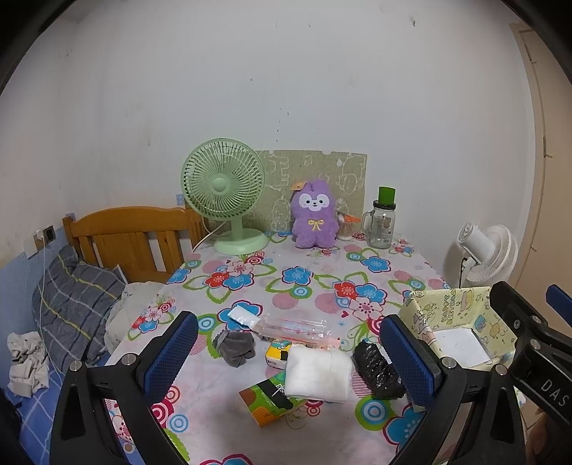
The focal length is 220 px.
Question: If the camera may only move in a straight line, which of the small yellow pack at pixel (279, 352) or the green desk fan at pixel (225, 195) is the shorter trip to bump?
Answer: the small yellow pack

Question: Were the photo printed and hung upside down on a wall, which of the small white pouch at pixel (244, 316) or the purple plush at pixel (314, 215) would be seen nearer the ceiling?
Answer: the small white pouch

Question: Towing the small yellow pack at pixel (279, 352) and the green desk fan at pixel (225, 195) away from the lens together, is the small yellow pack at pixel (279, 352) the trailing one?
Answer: yes

